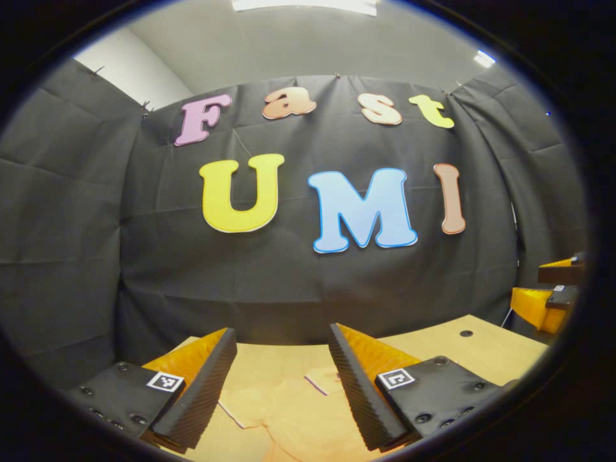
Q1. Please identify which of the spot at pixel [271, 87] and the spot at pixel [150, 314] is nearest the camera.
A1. the spot at pixel [150, 314]

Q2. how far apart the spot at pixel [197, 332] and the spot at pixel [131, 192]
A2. 89.0 centimetres

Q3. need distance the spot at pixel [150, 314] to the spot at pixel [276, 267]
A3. 69.5 centimetres

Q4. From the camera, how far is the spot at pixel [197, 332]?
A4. 68.2 centimetres

